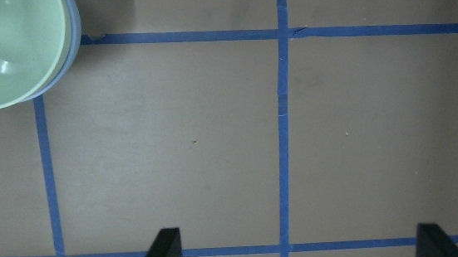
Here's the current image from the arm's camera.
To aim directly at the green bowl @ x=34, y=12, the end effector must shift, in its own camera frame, up.
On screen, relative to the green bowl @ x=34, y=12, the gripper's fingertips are lower.
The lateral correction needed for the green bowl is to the left.
